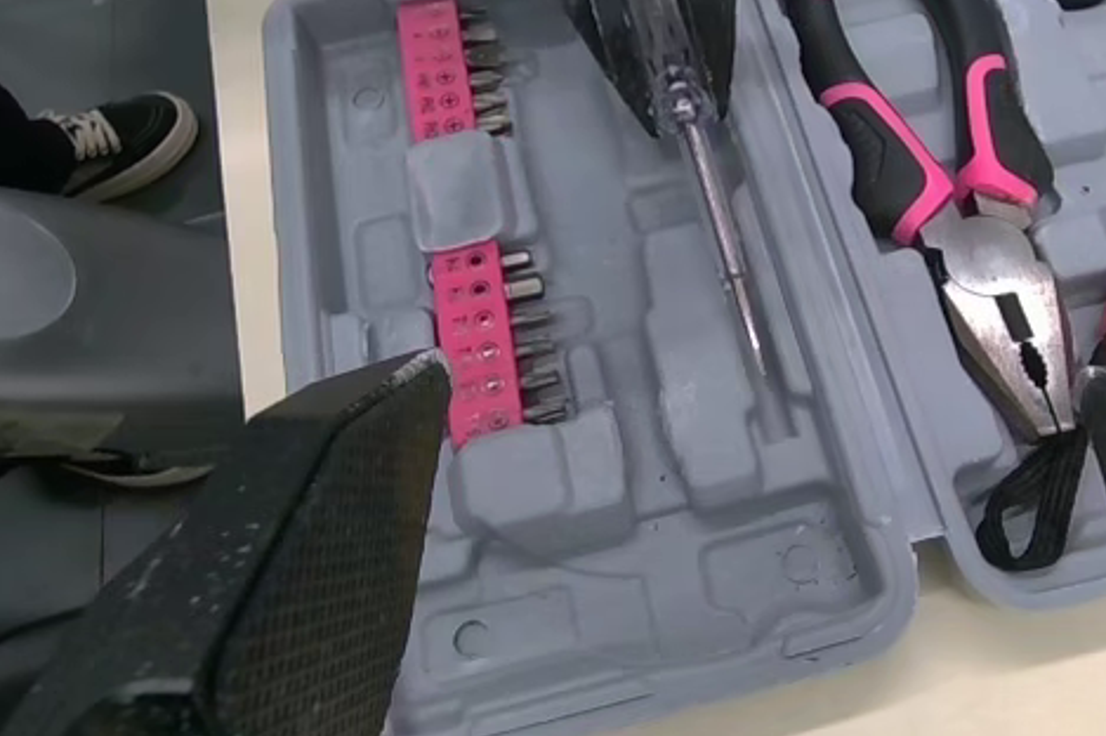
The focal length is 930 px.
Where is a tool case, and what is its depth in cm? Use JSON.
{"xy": [642, 557], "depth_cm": 19.5}
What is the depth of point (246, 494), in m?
0.065
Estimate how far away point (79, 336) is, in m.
0.318
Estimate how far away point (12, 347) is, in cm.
29.9
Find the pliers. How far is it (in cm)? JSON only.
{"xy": [968, 222], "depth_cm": 21.5}
